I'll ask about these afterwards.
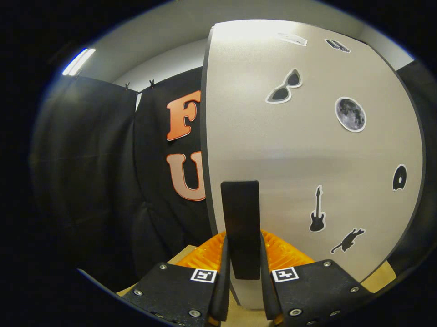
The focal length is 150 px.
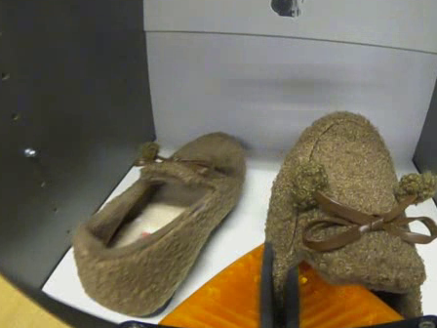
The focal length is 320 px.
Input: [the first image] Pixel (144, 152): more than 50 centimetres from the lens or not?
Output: Yes.
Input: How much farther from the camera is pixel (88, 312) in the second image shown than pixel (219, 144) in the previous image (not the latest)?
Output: 3.9 centimetres.
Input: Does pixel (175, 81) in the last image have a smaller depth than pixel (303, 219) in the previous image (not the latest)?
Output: No.
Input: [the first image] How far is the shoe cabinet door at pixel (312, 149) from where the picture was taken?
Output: 12.7 centimetres.
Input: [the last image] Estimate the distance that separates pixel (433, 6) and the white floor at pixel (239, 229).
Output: 32.2 centimetres.
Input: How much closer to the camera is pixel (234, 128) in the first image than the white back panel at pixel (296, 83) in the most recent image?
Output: 17.7 centimetres.
